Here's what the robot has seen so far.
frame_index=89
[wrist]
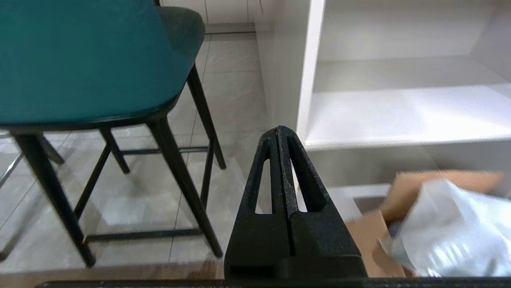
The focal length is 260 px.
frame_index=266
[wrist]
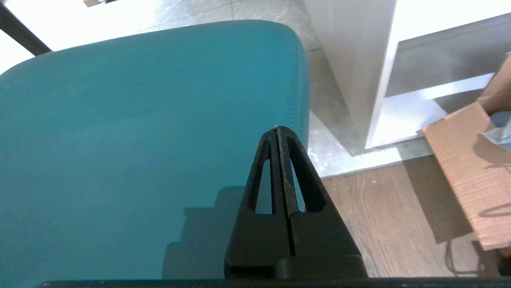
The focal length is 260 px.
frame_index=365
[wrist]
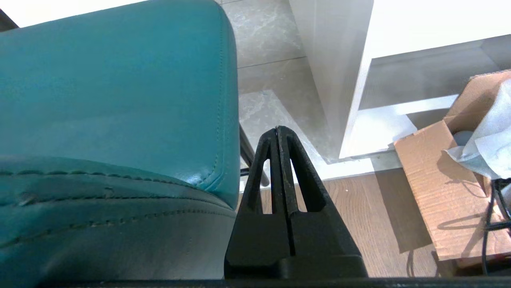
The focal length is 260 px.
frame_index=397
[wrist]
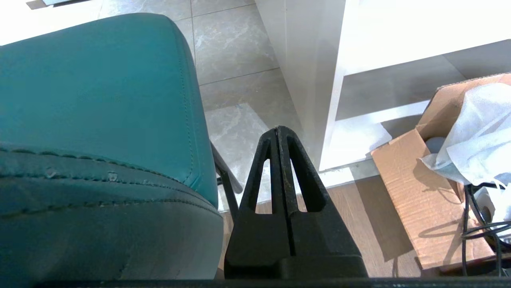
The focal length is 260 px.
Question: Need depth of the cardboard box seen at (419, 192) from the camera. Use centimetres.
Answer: 61.5 cm

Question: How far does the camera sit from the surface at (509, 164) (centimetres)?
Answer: 42.0 cm

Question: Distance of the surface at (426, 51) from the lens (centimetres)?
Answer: 46.9 cm

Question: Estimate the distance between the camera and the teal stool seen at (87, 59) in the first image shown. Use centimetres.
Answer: 32.7 cm

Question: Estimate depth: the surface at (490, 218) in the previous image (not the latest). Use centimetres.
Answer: 51.6 cm

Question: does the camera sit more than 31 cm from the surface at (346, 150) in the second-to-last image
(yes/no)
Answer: yes

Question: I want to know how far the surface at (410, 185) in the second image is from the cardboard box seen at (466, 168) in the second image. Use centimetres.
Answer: 18.1 cm

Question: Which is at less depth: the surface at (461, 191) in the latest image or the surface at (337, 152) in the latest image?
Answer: the surface at (461, 191) in the latest image

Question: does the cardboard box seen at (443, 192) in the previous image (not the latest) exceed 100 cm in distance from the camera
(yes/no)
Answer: no

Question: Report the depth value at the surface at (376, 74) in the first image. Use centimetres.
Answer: 66.7 cm

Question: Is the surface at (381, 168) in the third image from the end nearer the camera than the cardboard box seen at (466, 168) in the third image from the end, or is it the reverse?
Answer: the cardboard box seen at (466, 168) in the third image from the end

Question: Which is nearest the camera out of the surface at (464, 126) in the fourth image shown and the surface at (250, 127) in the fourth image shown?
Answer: the surface at (464, 126) in the fourth image shown

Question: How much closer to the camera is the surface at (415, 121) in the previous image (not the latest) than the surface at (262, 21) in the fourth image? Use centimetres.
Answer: 60.4 cm

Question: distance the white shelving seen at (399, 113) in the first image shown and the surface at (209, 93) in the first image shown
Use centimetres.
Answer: 111.6 cm

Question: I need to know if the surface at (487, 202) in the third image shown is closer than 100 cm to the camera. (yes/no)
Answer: yes

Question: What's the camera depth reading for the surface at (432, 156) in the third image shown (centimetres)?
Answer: 62.4 cm

